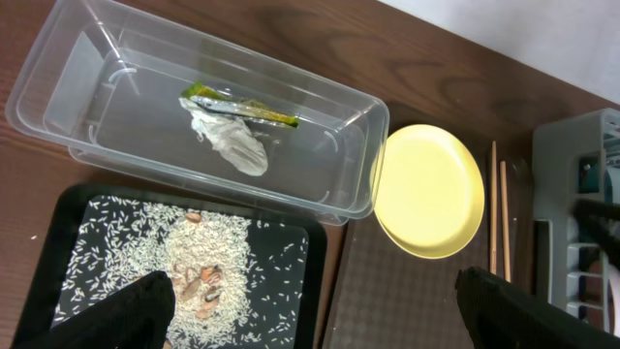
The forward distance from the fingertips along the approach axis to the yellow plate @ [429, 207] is 31 centimetres.
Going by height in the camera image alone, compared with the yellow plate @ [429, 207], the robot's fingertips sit lower.
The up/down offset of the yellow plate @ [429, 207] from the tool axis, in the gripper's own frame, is 17 centimetres down.
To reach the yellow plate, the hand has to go right.
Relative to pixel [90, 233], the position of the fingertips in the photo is lower.
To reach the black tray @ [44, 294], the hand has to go left.
